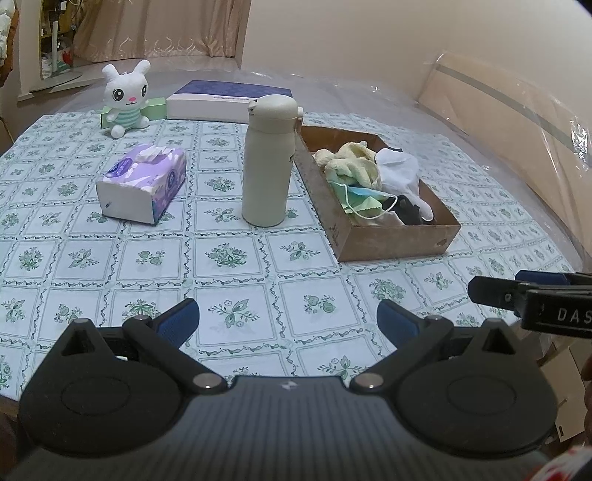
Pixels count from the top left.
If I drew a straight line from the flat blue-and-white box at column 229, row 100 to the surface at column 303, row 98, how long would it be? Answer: It's about 16.5 inches.
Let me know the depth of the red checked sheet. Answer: I can't tell, because I don't see any red checked sheet.
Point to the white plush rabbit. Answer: column 126, row 98
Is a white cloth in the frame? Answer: yes
